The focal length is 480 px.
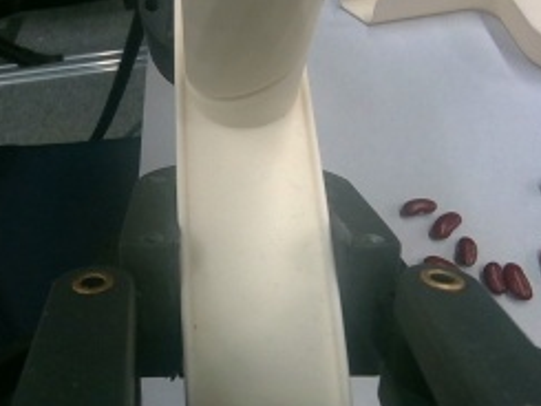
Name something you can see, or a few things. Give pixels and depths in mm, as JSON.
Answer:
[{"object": "brush", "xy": [263, 301], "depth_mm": 79}]

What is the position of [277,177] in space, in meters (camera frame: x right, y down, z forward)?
(0.001, -0.005, 0.088)

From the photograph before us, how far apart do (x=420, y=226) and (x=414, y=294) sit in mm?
158

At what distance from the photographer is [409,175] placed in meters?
0.239

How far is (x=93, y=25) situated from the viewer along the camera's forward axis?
54.72 inches

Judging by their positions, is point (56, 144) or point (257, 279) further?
point (56, 144)

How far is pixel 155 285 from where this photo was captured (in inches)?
3.01

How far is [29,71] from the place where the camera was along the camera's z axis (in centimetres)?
127.8

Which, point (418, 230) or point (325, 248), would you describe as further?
point (418, 230)

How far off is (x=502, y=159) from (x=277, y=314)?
20.0 centimetres

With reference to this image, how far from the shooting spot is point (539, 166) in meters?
0.241

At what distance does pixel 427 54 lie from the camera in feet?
0.942

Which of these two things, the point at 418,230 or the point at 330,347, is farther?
the point at 418,230

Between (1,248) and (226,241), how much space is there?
11.08 inches

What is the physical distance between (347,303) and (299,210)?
0.058 feet

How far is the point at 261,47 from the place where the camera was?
81 millimetres

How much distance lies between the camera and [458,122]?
0.846 ft

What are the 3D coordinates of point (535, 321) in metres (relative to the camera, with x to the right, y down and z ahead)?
(0.101, 0.046, 0.199)
